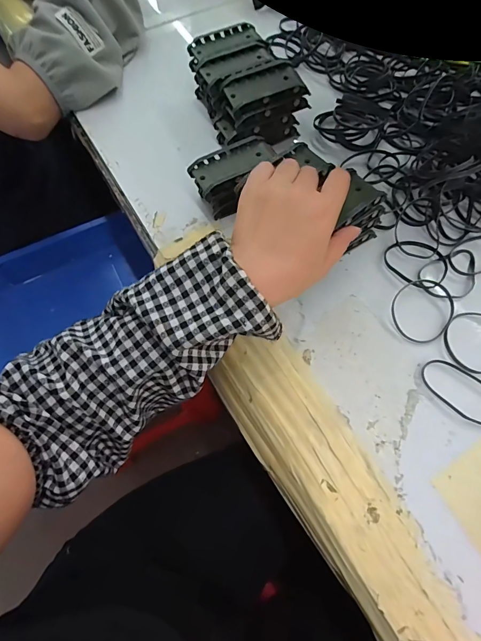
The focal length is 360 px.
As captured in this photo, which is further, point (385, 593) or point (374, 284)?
point (374, 284)

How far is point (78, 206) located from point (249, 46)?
0.476 meters

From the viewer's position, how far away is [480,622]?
0.803 ft

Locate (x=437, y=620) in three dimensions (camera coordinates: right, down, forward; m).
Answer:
(0.137, 0.208, 0.246)

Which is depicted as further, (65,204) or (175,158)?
(65,204)

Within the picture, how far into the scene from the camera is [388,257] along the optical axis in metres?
0.374

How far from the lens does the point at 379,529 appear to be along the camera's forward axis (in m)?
0.271

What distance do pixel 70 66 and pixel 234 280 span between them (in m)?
0.411

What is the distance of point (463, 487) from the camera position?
11.12 inches

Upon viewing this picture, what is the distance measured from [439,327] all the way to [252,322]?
210 mm

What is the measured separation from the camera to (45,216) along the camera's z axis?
2.310 feet

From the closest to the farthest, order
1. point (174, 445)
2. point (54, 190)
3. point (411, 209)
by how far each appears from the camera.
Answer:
point (411, 209) → point (54, 190) → point (174, 445)

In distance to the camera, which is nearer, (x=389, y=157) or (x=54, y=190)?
(x=389, y=157)

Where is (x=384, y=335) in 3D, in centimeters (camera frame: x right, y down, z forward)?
(13.6, 1.4, 33.6)

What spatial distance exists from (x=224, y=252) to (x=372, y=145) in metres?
0.324

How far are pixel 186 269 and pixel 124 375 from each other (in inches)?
3.36

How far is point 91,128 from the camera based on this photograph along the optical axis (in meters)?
0.470

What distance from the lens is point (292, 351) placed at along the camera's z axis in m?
0.330

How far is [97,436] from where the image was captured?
288 millimetres

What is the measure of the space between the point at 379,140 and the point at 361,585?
46.6cm

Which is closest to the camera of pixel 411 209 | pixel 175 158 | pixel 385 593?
pixel 385 593

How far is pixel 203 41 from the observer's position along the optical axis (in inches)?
17.29

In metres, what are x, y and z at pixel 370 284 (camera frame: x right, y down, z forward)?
(0.131, -0.036, 0.359)
